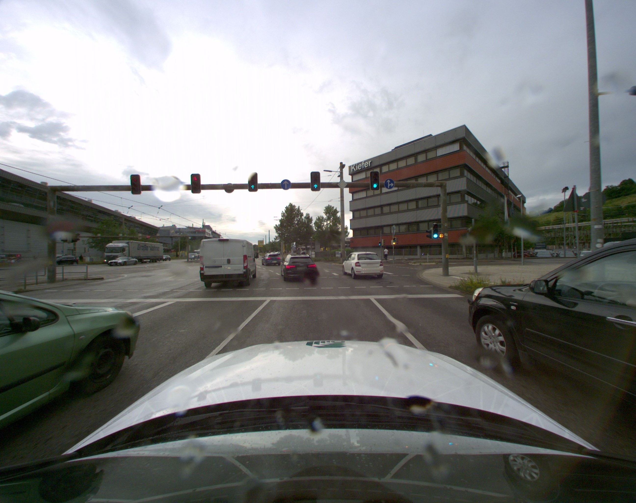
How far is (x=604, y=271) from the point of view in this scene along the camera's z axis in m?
2.03

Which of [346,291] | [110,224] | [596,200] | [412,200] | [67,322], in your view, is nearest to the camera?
[67,322]

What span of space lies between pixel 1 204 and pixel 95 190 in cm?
5142

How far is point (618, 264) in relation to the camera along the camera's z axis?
202 cm

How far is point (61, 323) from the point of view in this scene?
232 centimetres

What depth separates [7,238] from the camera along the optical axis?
46.7 metres

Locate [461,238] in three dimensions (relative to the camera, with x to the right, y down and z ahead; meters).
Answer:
(21.32, -1.72, 36.40)

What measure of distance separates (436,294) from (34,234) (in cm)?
8197

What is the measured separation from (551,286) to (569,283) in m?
0.13

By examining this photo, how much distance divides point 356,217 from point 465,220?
69.3 feet

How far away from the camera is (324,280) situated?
12.5 metres

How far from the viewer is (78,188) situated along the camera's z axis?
13.1 metres

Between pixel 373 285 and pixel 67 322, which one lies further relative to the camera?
pixel 373 285

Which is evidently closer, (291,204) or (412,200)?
(412,200)

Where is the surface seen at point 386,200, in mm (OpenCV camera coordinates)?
(12257, -9492, 45899)

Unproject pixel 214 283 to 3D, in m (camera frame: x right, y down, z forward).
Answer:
(-4.85, 1.49, 10.72)

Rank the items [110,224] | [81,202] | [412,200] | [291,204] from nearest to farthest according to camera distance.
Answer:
1. [412,200]
2. [291,204]
3. [110,224]
4. [81,202]

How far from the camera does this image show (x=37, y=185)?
1847 inches

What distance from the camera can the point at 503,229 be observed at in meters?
31.2

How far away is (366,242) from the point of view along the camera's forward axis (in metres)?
49.2

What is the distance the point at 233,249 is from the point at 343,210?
62.3 ft

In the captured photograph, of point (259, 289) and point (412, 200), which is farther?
point (412, 200)

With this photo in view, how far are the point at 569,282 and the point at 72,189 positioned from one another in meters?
19.8
